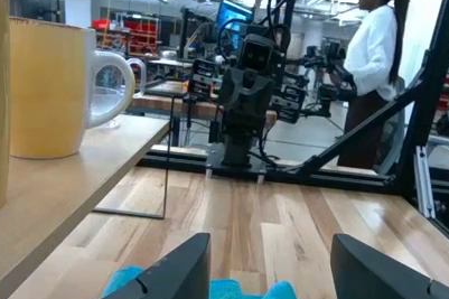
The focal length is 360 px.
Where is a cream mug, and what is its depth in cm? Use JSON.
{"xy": [56, 58], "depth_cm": 26.0}
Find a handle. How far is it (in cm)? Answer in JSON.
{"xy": [105, 58], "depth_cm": 30.0}
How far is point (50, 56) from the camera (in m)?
0.258
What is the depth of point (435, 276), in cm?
49.0
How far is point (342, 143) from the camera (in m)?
0.759
